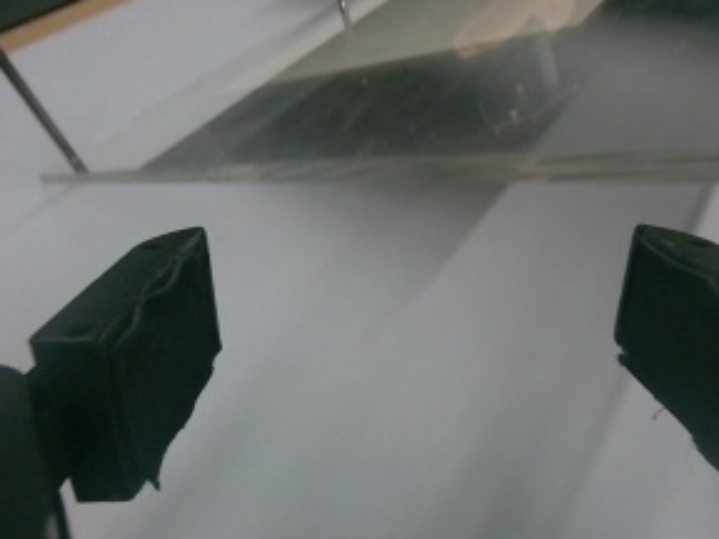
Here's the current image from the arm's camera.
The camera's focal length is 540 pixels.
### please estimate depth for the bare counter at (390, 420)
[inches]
Approximately 7 inches.

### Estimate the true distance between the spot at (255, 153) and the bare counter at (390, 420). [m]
Approximately 0.16 metres.

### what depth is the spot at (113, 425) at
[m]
Approximately 0.07 metres.

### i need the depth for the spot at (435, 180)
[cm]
Approximately 25 centimetres.

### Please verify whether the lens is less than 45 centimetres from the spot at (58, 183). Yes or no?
Yes.

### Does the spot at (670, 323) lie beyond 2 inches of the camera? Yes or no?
Yes.

